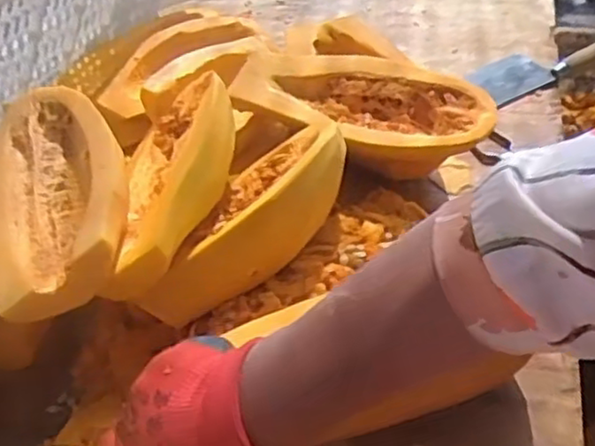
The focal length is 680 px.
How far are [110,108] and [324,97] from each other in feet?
0.77

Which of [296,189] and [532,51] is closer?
[296,189]

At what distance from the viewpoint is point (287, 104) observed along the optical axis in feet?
2.17

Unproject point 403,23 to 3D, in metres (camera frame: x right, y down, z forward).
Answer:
(0.163, -0.307, 1.030)

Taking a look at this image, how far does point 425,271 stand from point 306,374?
0.07 m

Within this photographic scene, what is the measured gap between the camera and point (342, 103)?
67.6 cm

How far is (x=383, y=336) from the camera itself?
318 mm

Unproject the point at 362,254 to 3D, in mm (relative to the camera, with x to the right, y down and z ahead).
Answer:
(57, 27, 587)

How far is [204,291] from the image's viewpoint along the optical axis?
1.761ft

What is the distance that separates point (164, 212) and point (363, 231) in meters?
0.19

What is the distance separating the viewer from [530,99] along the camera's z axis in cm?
83.9

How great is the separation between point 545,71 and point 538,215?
0.68 meters

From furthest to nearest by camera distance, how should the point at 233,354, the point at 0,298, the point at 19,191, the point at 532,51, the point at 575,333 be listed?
the point at 532,51 > the point at 19,191 > the point at 0,298 > the point at 233,354 > the point at 575,333

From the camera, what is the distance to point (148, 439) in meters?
0.38

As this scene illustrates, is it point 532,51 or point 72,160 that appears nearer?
point 72,160

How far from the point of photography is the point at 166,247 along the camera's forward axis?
48.5cm

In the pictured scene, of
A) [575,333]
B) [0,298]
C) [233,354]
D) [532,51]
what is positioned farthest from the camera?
[532,51]

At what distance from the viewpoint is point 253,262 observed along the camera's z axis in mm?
539

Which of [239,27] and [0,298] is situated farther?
[239,27]

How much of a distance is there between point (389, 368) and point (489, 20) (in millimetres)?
841

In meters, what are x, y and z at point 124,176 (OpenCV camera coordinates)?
(-0.132, -0.036, 0.534)

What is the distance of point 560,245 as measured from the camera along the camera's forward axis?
268 millimetres

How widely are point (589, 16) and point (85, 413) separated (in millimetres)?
1547
